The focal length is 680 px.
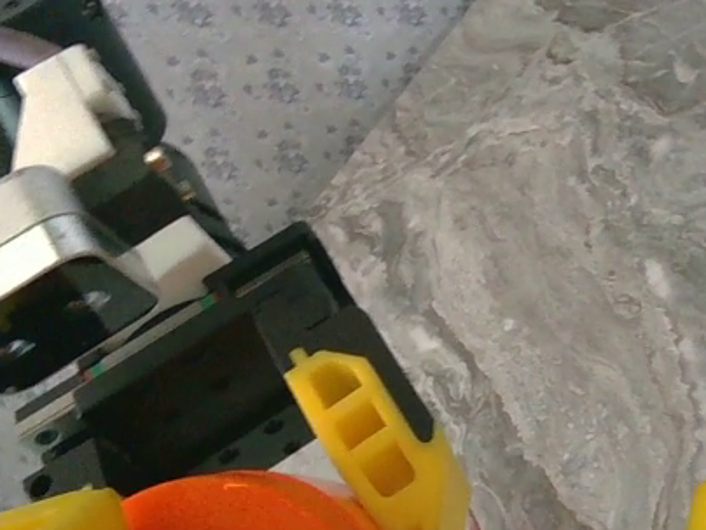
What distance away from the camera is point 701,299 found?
405 millimetres

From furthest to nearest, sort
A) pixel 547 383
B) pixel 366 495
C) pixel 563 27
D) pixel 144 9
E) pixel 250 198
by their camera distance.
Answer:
pixel 250 198
pixel 144 9
pixel 563 27
pixel 547 383
pixel 366 495

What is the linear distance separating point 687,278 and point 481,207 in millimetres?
209

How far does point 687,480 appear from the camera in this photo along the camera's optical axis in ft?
1.177

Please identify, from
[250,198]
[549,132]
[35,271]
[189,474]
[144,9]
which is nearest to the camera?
[35,271]

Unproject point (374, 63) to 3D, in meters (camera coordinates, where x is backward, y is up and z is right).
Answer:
(-0.837, 0.247, 0.028)

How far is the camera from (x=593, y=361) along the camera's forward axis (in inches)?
17.23

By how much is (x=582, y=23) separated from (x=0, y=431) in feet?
2.589

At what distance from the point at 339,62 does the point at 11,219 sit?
2.393 feet

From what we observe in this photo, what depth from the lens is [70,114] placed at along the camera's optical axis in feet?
0.481

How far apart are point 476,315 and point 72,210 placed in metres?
0.430

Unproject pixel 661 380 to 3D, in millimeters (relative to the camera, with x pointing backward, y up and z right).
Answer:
(-398, -69, 186)

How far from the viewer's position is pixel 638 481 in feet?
1.238

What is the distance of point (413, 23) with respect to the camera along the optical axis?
2.742 ft

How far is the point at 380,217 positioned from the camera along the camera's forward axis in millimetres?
694

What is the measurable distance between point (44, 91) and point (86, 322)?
0.165ft

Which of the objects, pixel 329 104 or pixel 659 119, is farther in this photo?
pixel 329 104

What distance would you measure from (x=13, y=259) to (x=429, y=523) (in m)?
0.101

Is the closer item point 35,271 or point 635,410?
point 35,271

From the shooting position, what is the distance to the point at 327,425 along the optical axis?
163 millimetres

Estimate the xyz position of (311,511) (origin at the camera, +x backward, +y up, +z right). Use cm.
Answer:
(-9.7, -3.5, -0.6)

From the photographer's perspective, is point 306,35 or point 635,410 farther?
point 306,35

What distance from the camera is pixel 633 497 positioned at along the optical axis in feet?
1.229
